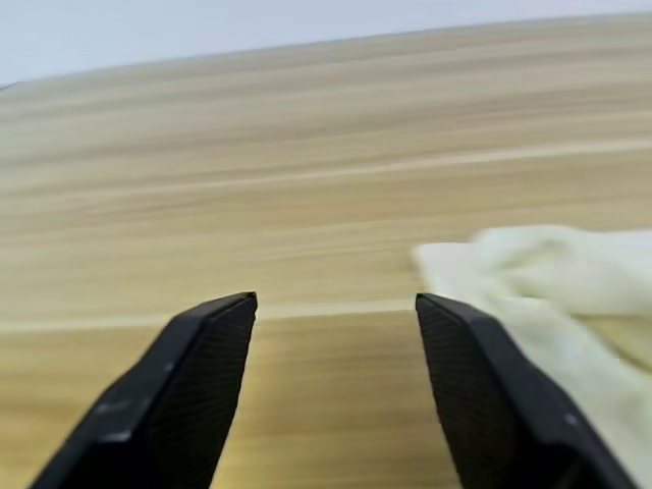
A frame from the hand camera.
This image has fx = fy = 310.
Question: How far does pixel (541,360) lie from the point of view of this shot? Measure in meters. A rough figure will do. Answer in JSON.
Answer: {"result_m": 0.12}

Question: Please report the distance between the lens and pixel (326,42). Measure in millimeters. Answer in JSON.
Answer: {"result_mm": 425}

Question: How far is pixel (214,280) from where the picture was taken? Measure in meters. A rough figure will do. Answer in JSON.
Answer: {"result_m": 0.17}

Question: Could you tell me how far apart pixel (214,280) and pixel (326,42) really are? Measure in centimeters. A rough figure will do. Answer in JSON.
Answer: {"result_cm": 41}

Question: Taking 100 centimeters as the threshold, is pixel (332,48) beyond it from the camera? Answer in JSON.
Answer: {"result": false}

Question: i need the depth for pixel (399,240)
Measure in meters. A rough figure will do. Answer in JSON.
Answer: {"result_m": 0.18}

